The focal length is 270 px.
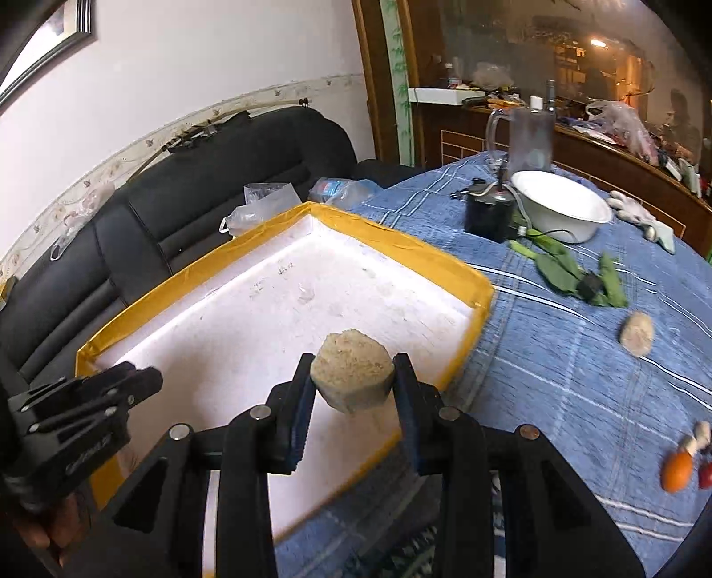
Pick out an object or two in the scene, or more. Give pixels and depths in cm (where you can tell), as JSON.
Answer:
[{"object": "wooden sideboard", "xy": [623, 156]}, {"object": "clear jug", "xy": [530, 138]}, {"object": "white bowl", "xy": [561, 211]}, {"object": "red fruit", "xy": [705, 474]}, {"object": "black box", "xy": [487, 216], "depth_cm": 26.2}]

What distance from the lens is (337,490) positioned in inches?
4.05

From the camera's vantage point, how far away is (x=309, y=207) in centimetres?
29.6

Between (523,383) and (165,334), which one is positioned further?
(165,334)

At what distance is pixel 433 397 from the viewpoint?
82 mm

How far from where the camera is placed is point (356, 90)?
1.17 metres

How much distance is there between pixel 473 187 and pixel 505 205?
0.04 metres

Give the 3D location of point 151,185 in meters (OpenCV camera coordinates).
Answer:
(-0.641, -0.345, 0.653)

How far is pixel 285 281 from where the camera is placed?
0.865 ft

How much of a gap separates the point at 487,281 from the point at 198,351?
243mm

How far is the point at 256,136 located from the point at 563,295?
3.278 ft

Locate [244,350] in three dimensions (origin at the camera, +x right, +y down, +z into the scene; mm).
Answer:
(-88, 46, 210)

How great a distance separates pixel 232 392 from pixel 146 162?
1.00 meters

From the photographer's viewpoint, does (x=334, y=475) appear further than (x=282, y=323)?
No

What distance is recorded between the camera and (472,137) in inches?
30.70

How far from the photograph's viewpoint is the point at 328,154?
1011 mm

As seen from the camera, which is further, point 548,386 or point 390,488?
point 548,386

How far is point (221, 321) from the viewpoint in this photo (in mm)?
233
